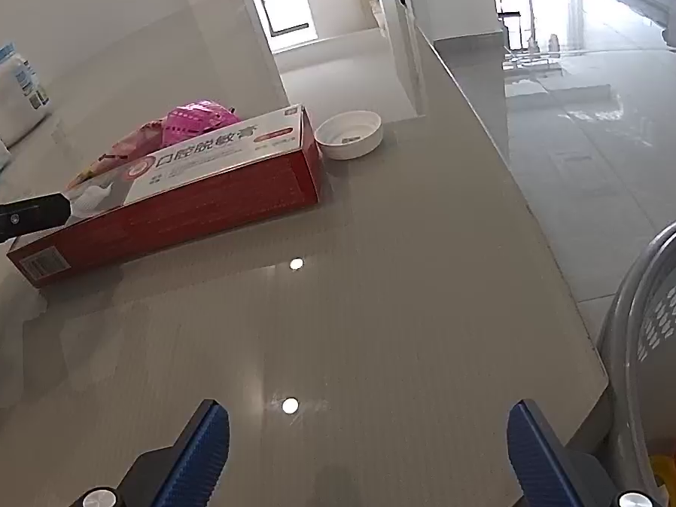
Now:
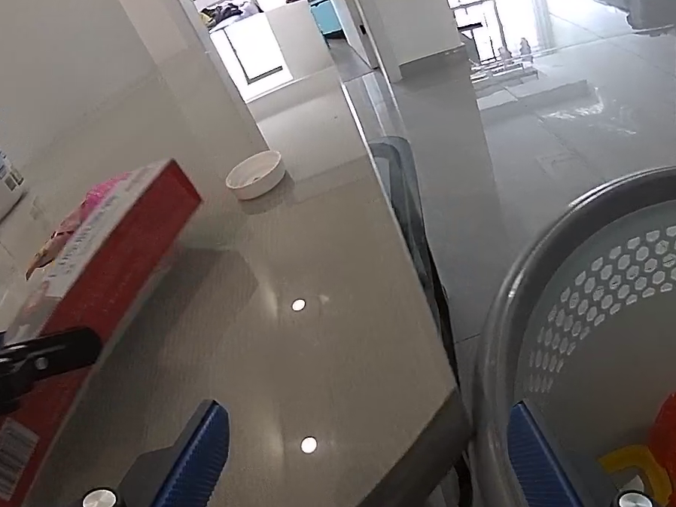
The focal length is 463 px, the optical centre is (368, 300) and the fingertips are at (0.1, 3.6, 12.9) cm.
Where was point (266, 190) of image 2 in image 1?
[361, 154]
